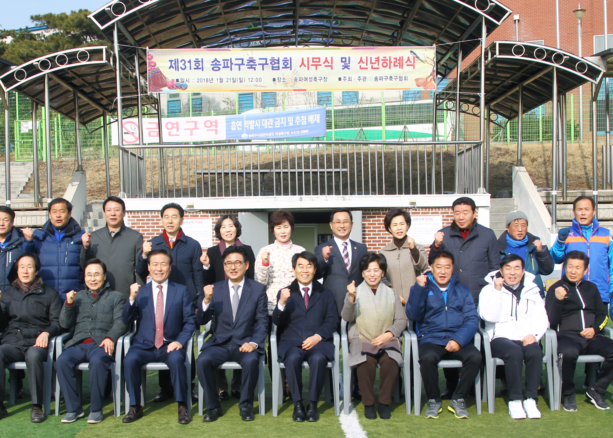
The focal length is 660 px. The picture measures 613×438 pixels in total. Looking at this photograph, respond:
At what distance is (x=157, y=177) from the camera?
15168mm

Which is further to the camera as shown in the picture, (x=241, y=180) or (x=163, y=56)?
(x=241, y=180)

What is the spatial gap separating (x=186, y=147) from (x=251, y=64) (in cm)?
190

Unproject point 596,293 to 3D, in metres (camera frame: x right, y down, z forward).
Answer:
(2.37, 0.61, 5.59)

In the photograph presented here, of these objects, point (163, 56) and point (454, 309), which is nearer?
point (454, 309)

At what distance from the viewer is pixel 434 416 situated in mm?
5088

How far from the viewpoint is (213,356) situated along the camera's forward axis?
5130mm

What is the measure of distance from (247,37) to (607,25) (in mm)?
18997

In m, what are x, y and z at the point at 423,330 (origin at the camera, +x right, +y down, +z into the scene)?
(0.94, 0.90, 5.39)

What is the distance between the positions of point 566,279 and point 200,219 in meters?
6.79

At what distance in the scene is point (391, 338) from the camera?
17.1ft

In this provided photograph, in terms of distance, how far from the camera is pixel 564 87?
12.8 m

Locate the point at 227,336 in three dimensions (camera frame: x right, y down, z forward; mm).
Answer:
(-631, 938, 5267)

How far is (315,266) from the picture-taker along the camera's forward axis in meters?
5.34

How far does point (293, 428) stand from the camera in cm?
481

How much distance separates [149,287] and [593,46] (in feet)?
85.6

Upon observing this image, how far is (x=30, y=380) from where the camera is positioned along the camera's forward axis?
196 inches

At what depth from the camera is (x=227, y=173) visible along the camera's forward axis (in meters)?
12.6

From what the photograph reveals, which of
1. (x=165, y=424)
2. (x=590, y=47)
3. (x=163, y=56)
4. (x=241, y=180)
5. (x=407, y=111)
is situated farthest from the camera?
(x=590, y=47)

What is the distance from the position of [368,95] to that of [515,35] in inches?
438

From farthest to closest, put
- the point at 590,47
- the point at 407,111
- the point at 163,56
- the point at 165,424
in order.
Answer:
the point at 590,47 > the point at 407,111 > the point at 163,56 > the point at 165,424

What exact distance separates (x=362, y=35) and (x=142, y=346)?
31.0 ft

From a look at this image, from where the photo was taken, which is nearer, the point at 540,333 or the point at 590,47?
the point at 540,333
